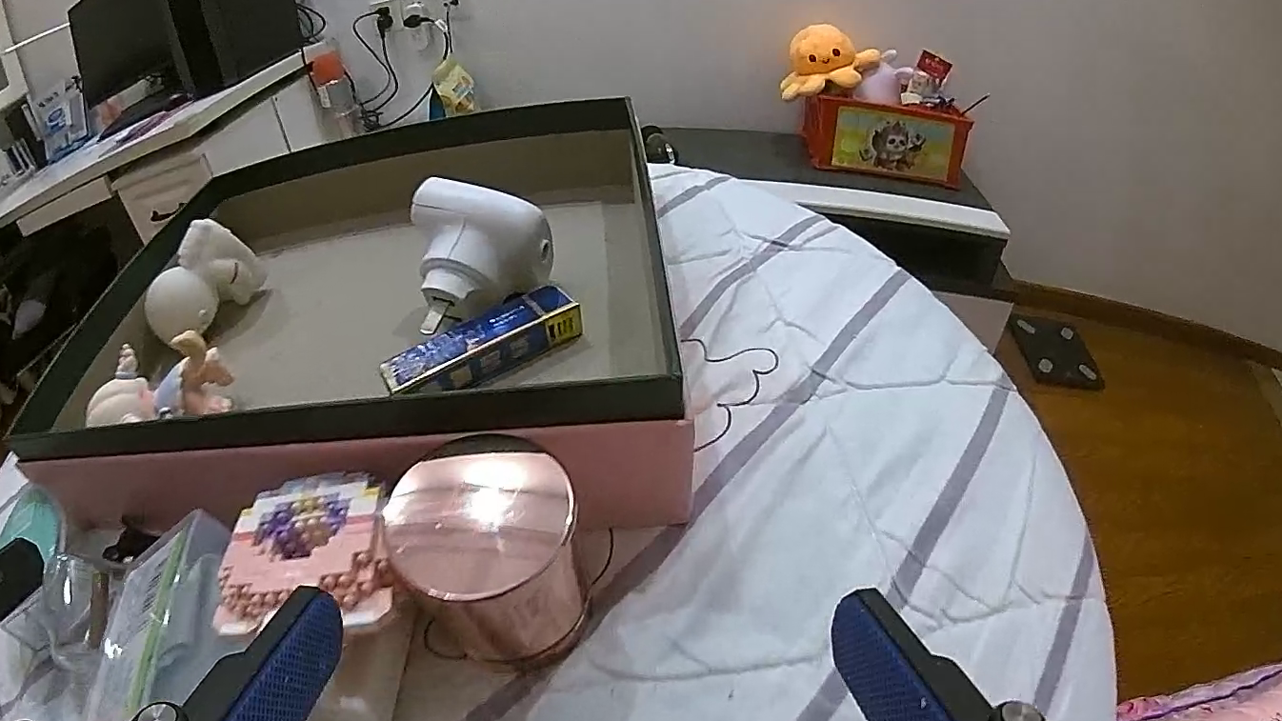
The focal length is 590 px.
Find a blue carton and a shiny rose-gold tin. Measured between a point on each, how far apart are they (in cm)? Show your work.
Blue carton: at (489, 338), depth ~ 21.5 cm
Shiny rose-gold tin: at (489, 557), depth ~ 12.2 cm
Gap in the image plane ~ 6.3 cm
Depth gap = 21.5 - 12.2 = 9.3 cm
Straight-line distance = sqrt(gap in the image plane**2 + depth gap**2) = sqrt(6.3**2 + 9.3**2) = 11.2 cm
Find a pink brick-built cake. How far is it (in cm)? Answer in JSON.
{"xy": [308, 548], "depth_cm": 13.0}
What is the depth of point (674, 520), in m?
0.173
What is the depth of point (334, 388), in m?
0.230
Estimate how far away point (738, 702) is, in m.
0.135
